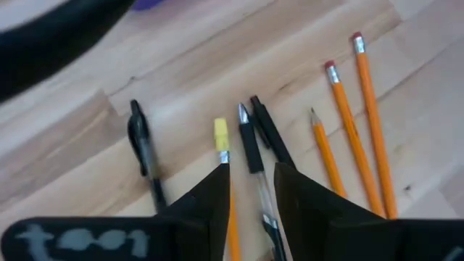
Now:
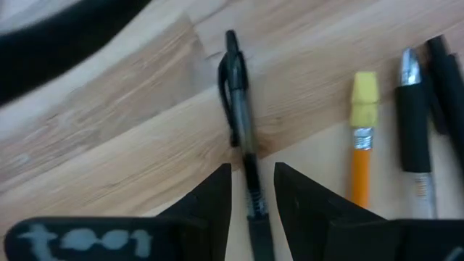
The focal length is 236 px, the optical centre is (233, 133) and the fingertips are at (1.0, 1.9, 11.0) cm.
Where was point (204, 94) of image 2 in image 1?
[119, 143]
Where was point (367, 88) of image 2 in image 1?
[221, 127]
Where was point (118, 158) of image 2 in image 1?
[53, 199]
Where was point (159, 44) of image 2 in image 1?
[82, 112]
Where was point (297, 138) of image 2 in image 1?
[185, 164]
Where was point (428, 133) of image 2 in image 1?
[259, 150]
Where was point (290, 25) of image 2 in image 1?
[171, 94]
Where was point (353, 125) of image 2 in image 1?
[218, 150]
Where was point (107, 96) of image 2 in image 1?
[39, 153]
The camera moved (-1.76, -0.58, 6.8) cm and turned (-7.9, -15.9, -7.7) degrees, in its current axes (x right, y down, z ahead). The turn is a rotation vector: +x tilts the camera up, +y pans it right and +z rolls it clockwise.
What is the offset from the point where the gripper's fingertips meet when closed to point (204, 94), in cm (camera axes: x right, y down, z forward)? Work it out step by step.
In image 1: (119, 143)
Lens distortion: small, but the point shifts too little to triangulate reliably
Estimated depth ≈ 11.8 cm
Right of the camera = (x - centre x) × depth / focal length = (204 - 233) × 11.8 / 236 = -1.5 cm
Down from the camera = (y - centre y) × depth / focal length = (94 - 133) × 11.8 / 236 = -2.0 cm
From the fingertips = (right, down, depth) - fingertips = (-1.5, -2.0, 11.8) - (1.0, 1.9, 11.0) = (-2.5, -3.9, 0.8) cm
Would closing now pinch that exact spot? no
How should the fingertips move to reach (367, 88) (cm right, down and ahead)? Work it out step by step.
In image 1: (221, 127)
Lens distortion: small
Without the rotation = (221, 127) rotated by (7.9, 15.9, 7.7) degrees = (291, 96)
Disparity in x = 291 - 367 = -76 px
Pixels from centre = 291 - 233 = 58 px
Depth = (focal length × move right - pixels from centre × move ahead) / disparity = (236 × (-1.76) - 58 × 6.8) / (-76) = (-415.36 - 394.4) / (-76) = -809.76 / (-76) = 10.7 cm
Right of the camera = (x - centre x) × depth / focal length = (367 - 233) × 10.7 / 236 = 6.1 cm
Down from the camera = (y - centre y) × depth / focal length = (88 - 133) × 10.7 / 236 = -2.0 cm
From the fingertips = (right, down, depth) - fingertips = (6.1, -2.0, 10.7) - (1.0, 1.9, 11.0) = (5.1, -3.9, -0.3) cm
Would closing now pinch that exact spot? no
